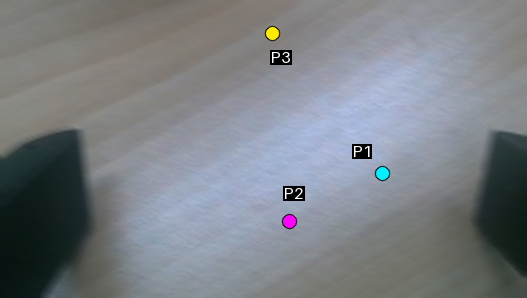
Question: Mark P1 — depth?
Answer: 5.0 in

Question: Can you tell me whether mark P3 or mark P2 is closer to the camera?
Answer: mark P2

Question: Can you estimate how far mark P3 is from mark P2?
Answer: 2.7 in

